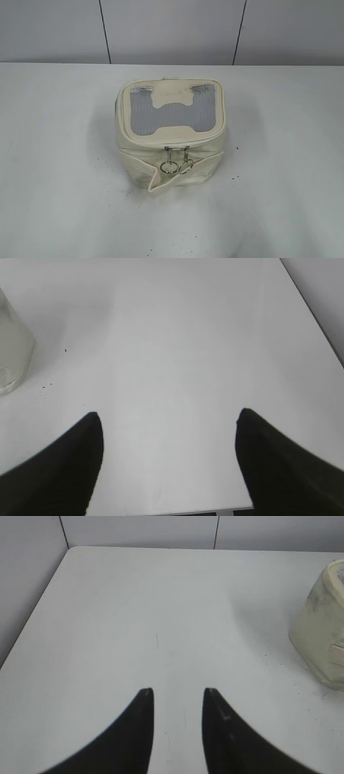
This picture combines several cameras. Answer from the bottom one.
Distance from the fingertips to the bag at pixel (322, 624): thirty-four centimetres.
